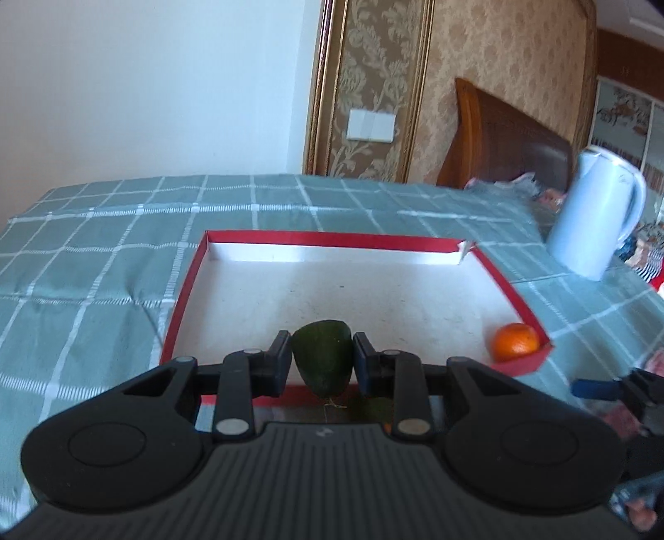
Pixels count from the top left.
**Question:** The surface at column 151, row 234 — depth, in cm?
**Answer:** The camera is 35.4 centimeters from the surface at column 151, row 234.

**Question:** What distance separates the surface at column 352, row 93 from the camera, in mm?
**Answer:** Roughly 771 millimeters.

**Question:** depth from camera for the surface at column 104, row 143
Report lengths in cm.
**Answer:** It's 59.1 centimeters away.

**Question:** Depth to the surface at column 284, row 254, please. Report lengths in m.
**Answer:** I'd estimate 0.331 meters.

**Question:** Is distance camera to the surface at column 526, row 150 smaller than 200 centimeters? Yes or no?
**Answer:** Yes.

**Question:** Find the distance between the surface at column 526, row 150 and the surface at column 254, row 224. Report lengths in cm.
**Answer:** 159.4 centimeters

